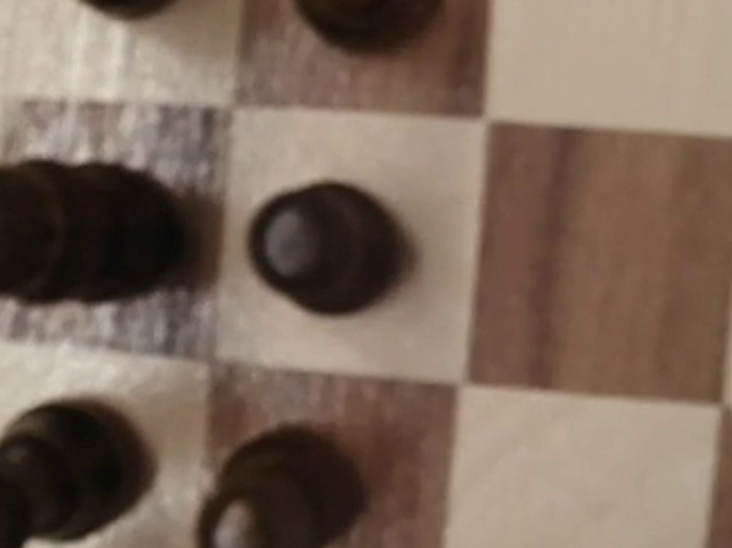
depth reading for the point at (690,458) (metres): 0.13
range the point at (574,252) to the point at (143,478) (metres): 0.06
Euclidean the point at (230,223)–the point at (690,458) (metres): 0.06
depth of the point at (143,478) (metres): 0.14
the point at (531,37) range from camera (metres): 0.13
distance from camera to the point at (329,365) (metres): 0.14
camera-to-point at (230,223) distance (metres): 0.14
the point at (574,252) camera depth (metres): 0.13
